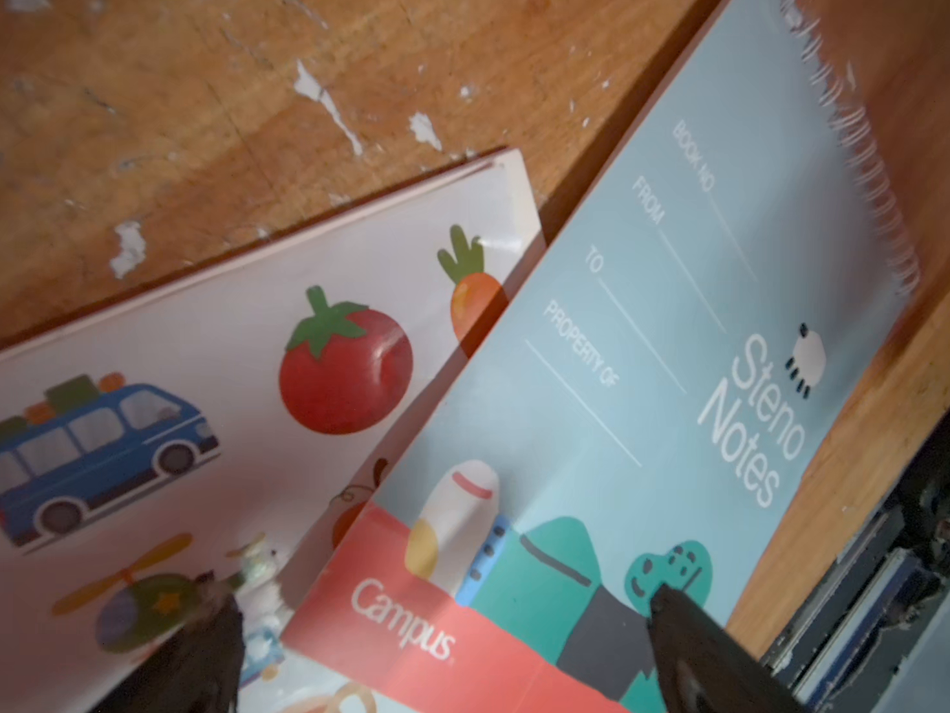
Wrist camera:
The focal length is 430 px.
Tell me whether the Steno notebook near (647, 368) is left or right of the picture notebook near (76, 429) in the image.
right
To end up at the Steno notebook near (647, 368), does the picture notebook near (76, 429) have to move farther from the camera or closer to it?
farther
